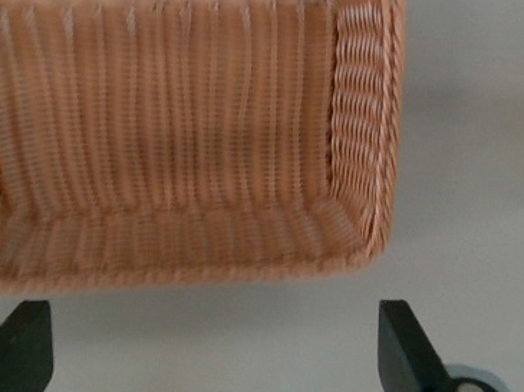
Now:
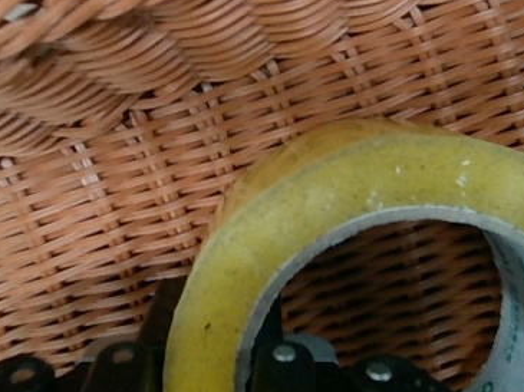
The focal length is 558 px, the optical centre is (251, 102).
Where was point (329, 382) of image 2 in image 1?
on the gripper
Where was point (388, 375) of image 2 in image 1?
on the gripper
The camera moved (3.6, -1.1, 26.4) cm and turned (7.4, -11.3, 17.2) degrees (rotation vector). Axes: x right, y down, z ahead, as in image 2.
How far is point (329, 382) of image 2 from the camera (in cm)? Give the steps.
In image 1: it moves with the camera, so can't triangulate
Estimated depth ~ 11.5 cm
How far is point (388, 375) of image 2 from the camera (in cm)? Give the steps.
In image 1: it moves with the camera, so can't triangulate
Estimated depth ~ 10.7 cm
